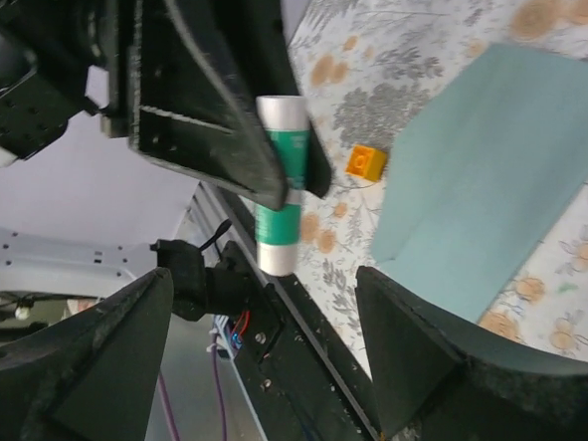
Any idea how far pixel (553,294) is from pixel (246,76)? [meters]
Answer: 0.254 metres
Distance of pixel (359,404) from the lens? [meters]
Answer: 0.417 metres
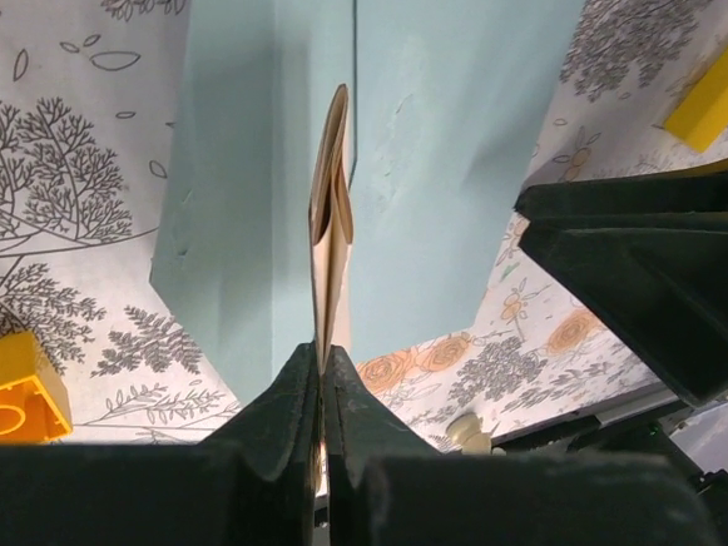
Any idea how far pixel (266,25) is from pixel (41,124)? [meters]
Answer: 0.062 metres
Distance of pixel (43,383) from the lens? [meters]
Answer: 0.148 metres
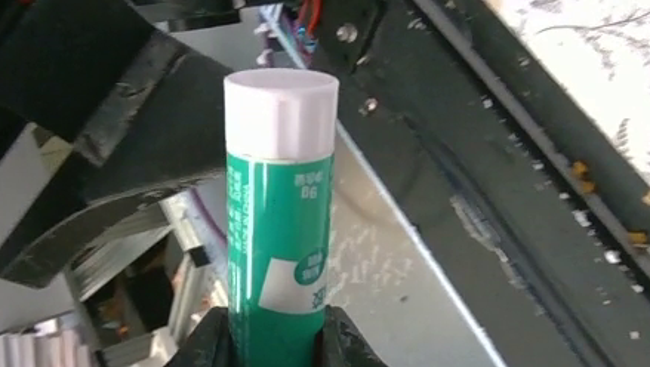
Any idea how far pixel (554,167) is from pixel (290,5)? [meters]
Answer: 0.257 metres
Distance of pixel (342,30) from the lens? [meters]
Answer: 0.481 metres
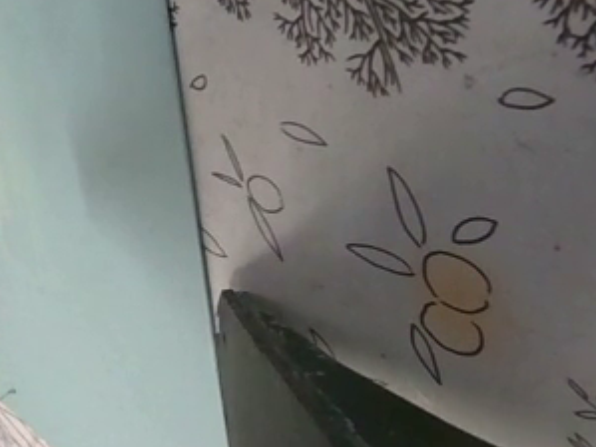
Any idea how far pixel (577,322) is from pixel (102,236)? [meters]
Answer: 0.093 metres
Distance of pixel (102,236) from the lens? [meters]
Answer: 0.169 metres
